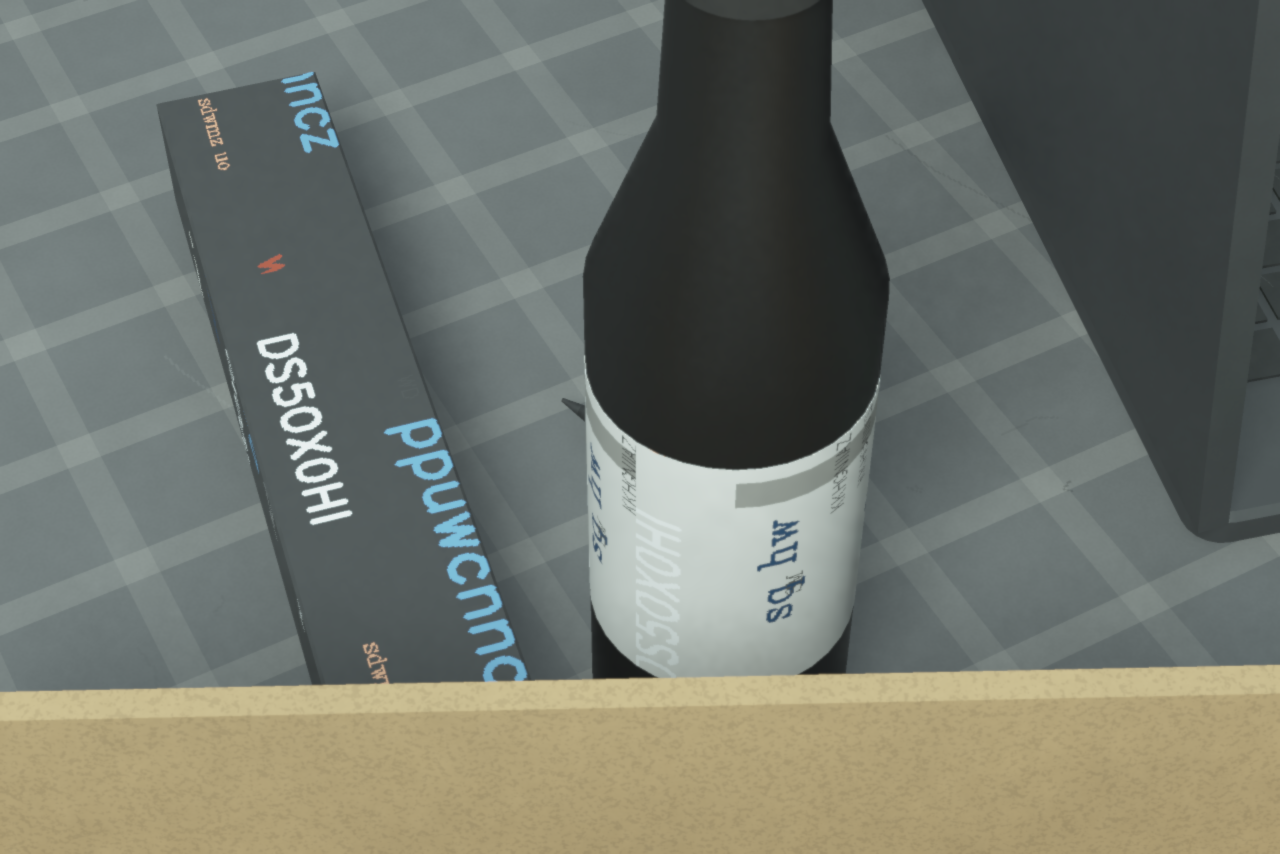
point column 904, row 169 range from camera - 68.6 centimetres
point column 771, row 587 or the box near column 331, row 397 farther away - the box near column 331, row 397
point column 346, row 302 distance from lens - 59.8 centimetres
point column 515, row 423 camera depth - 62.1 centimetres
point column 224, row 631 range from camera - 57.7 centimetres
